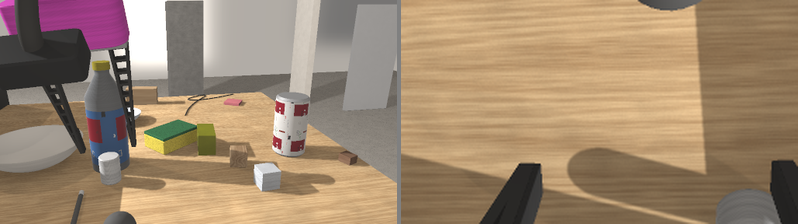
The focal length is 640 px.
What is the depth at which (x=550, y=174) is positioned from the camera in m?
0.34

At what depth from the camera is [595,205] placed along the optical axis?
355 mm

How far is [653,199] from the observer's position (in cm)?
34.5

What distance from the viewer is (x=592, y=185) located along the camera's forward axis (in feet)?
1.13

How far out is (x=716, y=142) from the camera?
12.32 inches

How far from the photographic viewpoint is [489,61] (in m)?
0.30

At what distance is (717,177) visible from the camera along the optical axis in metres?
0.33

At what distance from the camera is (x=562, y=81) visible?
0.30 m
